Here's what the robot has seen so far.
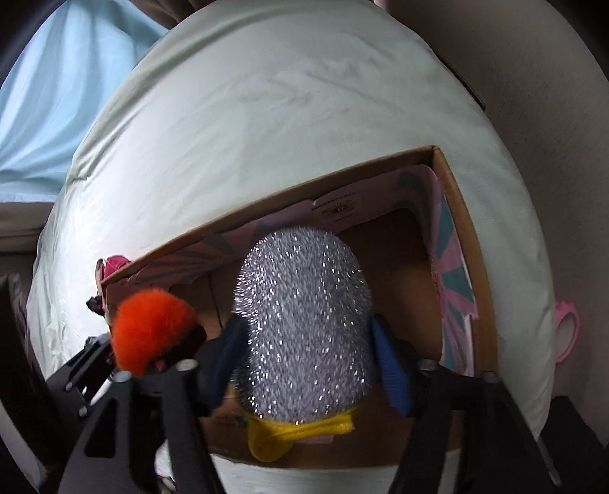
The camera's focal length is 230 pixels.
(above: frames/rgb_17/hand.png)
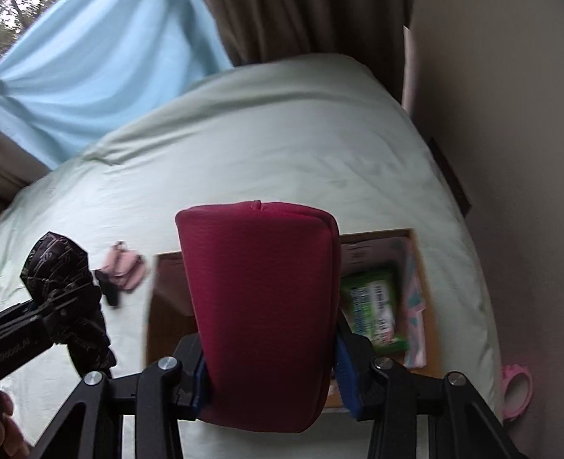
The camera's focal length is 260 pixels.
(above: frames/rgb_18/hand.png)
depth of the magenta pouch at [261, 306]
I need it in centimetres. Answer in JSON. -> {"estimate_cm": 8.1}
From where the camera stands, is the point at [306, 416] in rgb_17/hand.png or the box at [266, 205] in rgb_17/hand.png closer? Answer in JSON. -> {"estimate": "point at [306, 416] in rgb_17/hand.png"}
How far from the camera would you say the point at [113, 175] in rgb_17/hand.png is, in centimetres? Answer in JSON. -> {"estimate_cm": 29.9}
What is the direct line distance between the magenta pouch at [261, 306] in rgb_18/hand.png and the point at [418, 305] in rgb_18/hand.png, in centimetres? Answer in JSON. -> {"estimate_cm": 18.7}
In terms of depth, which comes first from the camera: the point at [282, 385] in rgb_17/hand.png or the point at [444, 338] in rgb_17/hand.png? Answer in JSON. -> {"estimate": "point at [282, 385] in rgb_17/hand.png"}
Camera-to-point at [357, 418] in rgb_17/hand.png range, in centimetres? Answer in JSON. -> {"estimate_cm": 16.5}
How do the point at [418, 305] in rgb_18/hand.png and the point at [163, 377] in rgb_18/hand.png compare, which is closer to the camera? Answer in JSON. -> {"estimate": "point at [163, 377] in rgb_18/hand.png"}
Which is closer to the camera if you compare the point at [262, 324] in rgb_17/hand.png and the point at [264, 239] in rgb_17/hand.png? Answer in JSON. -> {"estimate": "point at [262, 324] in rgb_17/hand.png"}
